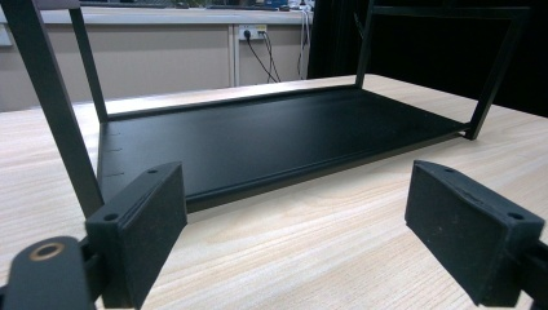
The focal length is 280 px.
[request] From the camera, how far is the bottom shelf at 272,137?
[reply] Approx. 12.9 in.
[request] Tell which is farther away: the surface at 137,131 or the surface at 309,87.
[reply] The surface at 309,87.
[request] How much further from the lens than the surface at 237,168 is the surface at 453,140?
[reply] Approx. 4.5 in.
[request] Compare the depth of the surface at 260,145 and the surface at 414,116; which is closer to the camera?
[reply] The surface at 260,145.
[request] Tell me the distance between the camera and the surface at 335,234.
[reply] Approx. 8.3 in.
